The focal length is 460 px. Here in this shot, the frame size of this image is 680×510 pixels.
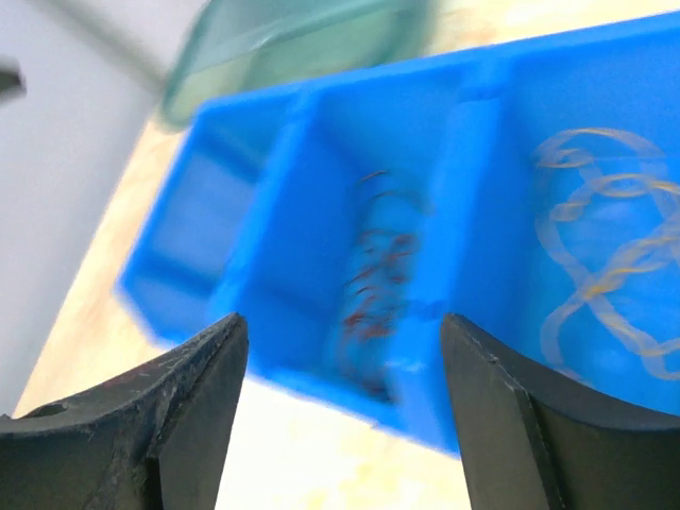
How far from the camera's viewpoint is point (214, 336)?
12.1 cm

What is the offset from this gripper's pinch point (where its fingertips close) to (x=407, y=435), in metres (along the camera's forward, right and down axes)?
(0.123, 0.038, 0.086)

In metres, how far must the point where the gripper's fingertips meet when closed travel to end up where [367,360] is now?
0.226

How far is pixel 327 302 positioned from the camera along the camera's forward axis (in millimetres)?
392

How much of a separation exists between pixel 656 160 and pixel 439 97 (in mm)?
151

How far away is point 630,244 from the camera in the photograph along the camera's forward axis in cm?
28.8

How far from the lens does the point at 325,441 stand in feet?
1.191

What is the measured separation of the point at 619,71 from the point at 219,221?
373 millimetres

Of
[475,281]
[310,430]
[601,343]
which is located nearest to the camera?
[475,281]

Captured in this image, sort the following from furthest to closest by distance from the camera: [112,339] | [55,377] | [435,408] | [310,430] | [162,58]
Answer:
[162,58] → [55,377] → [112,339] → [310,430] → [435,408]

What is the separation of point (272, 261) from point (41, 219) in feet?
1.887

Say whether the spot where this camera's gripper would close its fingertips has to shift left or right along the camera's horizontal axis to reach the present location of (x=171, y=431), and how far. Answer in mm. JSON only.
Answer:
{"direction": "left", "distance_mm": 34}

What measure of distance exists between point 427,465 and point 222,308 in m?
0.178

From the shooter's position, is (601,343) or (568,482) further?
(601,343)

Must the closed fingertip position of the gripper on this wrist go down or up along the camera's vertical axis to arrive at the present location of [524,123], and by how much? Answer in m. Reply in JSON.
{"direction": "up", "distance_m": 0.107}

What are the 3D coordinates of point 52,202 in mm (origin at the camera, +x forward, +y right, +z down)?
(746, -458, -84)

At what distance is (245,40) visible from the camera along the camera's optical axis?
2.188ft

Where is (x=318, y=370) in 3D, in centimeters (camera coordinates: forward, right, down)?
(38.2, -1.8, 9.6)

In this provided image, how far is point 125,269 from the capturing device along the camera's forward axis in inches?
16.49

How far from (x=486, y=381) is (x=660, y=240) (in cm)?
24.9

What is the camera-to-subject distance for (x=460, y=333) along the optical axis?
0.123m

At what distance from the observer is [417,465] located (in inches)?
12.35

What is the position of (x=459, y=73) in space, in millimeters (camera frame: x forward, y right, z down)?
(293, 77, -117)

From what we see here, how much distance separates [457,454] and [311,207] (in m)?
0.210

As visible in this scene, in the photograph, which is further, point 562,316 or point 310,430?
point 310,430

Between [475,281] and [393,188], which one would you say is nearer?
[475,281]

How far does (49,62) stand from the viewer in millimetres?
737
